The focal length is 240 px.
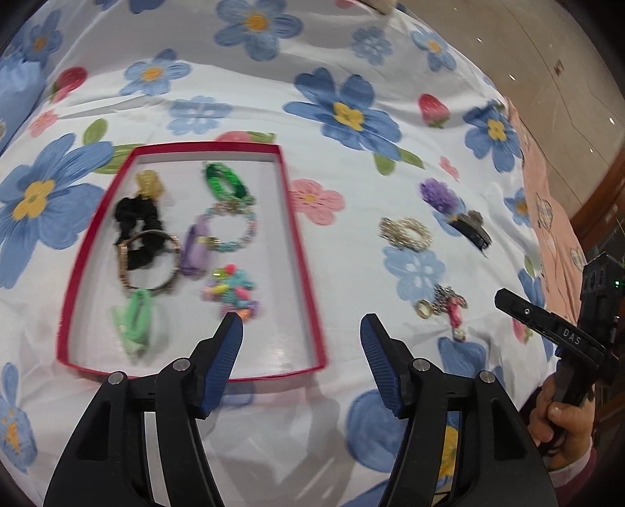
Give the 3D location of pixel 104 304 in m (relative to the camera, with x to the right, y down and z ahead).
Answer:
(-0.175, 0.042, 0.158)

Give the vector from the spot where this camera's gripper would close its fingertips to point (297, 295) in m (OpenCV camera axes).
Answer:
(-0.003, 0.001, 0.084)

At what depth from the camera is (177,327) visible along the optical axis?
171mm

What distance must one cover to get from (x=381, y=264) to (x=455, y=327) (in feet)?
0.406

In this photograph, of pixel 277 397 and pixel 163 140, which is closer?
pixel 277 397

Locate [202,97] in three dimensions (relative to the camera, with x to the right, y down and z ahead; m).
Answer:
(-0.181, -0.294, 0.345)

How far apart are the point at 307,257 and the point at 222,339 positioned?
0.162m

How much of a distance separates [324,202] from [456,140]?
0.562m

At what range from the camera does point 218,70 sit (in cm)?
35.6

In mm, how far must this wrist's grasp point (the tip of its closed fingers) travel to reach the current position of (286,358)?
66

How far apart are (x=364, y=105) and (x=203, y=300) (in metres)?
0.555

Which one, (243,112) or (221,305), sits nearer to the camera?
(221,305)

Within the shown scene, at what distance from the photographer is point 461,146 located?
0.542 meters

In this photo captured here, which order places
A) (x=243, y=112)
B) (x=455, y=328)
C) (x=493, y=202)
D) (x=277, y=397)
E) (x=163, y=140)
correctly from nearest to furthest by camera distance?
(x=277, y=397) < (x=455, y=328) < (x=163, y=140) < (x=243, y=112) < (x=493, y=202)

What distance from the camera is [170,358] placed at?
155mm

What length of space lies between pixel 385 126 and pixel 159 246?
1.770ft

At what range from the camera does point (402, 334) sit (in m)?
0.218

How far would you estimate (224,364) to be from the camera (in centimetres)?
8.6

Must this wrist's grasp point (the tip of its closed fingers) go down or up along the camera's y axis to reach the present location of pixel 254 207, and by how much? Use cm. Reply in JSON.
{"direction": "up", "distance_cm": 9.0}

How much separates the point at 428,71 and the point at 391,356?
71.9 centimetres

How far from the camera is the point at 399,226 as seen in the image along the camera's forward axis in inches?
12.24

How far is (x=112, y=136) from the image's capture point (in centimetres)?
25.9

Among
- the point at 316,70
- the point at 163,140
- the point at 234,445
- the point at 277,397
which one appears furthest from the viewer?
the point at 316,70

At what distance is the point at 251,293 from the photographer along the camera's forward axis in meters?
0.205

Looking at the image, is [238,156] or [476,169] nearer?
[238,156]

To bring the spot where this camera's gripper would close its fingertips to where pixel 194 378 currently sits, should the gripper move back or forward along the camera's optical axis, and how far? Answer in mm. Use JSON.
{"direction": "back", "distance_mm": 62}

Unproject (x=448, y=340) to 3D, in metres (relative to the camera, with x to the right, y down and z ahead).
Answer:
(0.165, 0.094, 0.222)
